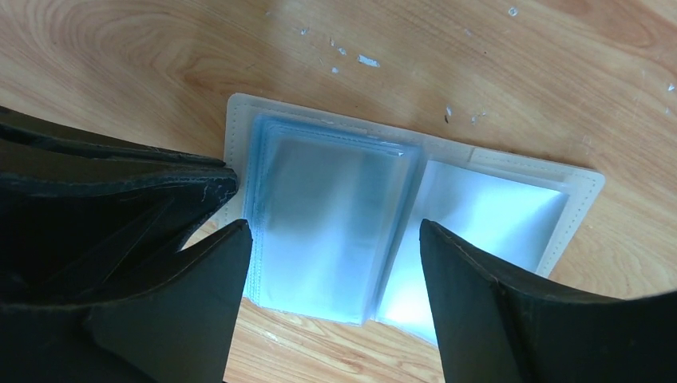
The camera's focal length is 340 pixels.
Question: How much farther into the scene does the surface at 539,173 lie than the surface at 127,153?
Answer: 0.038m

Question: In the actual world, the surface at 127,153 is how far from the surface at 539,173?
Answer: 0.157m

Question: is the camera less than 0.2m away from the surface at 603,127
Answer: yes

